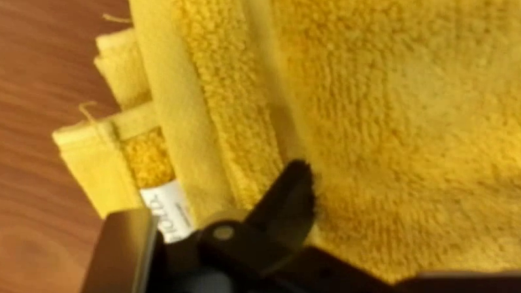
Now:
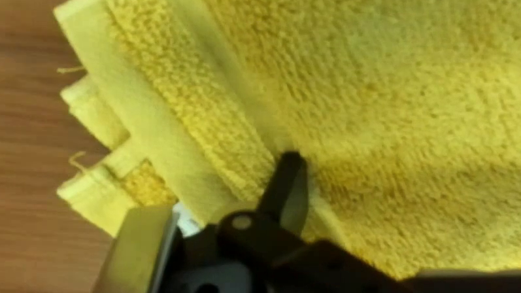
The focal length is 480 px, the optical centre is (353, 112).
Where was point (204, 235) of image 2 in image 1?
on the gripper
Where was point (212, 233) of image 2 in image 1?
on the gripper
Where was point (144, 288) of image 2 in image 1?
on the gripper
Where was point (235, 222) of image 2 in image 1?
on the gripper
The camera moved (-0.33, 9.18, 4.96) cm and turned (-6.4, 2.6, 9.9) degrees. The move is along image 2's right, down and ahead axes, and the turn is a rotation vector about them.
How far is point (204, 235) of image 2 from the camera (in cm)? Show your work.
In image 1: it moves with the camera, so can't triangulate
Depth ≈ 11.6 cm
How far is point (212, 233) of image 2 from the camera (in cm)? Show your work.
In image 1: it moves with the camera, so can't triangulate
Depth ≈ 11.6 cm
